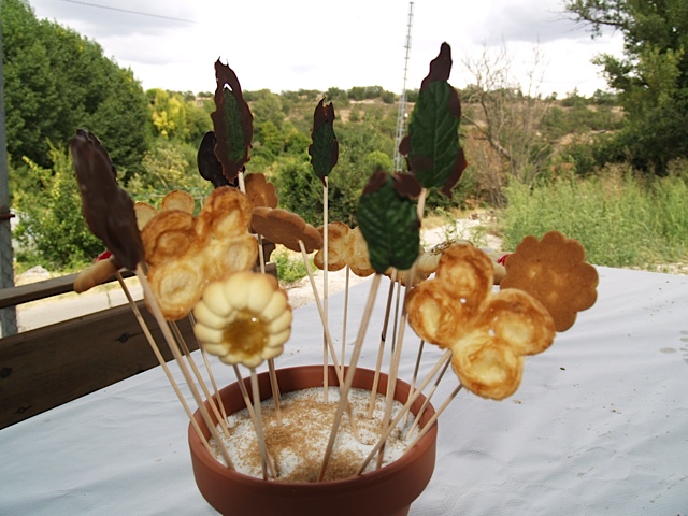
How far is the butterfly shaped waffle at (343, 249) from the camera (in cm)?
49.1
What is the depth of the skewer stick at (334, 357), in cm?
43.6
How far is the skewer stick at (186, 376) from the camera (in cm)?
29.6
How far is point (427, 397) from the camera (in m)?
0.397
